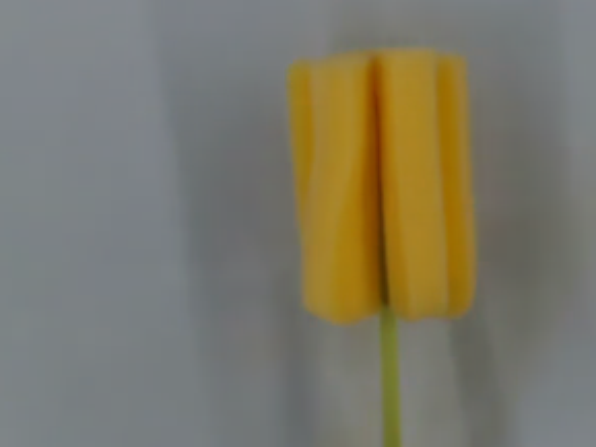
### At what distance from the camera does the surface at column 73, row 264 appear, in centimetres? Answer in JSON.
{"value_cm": 28.4}

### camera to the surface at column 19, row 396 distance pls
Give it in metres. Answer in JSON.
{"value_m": 0.292}

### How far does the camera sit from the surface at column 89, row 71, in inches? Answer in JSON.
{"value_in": 10.8}

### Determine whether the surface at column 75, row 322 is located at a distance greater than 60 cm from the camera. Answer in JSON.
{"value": false}

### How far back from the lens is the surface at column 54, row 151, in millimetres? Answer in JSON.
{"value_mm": 277}

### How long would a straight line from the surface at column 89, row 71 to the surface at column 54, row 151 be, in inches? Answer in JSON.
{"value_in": 1.0}

